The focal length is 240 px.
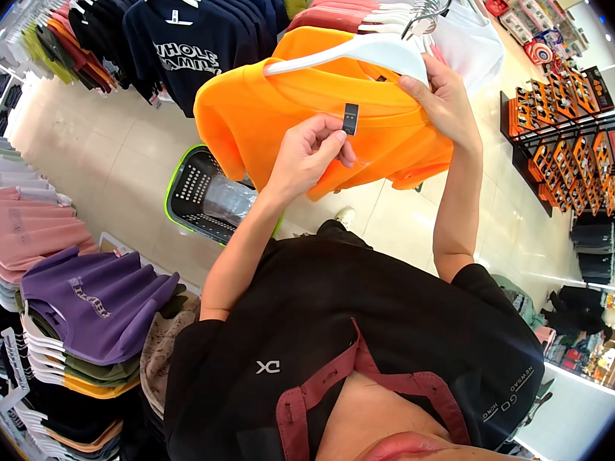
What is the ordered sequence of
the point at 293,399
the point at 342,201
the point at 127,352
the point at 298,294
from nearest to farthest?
the point at 293,399 < the point at 298,294 < the point at 127,352 < the point at 342,201

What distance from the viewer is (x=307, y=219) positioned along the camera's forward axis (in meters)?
1.552

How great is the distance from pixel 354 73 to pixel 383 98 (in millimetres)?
283

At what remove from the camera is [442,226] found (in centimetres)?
35.4

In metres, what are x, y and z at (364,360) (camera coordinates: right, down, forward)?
(0.056, 0.127, 0.201)

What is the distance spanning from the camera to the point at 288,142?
24.9 cm

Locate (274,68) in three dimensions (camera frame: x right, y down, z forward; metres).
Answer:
(-0.034, -0.173, 0.208)

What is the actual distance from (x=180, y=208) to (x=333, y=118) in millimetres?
1028

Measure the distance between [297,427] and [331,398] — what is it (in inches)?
1.71

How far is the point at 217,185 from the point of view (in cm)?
137.7

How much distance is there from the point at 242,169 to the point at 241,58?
306 mm

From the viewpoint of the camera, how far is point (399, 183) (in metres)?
0.527

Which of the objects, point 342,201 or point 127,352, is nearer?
point 127,352

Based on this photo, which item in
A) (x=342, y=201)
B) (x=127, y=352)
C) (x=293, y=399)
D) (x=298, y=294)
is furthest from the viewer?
(x=342, y=201)

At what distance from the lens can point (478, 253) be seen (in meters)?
2.211

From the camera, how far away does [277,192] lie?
27.5 centimetres

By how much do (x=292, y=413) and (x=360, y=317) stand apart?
0.145 m

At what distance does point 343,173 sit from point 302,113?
0.321 meters

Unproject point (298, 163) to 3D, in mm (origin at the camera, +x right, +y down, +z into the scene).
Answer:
(-9, -74, 253)

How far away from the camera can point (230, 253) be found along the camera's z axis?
1.059ft

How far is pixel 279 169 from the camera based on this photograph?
0.879ft

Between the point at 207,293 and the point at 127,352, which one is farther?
the point at 127,352
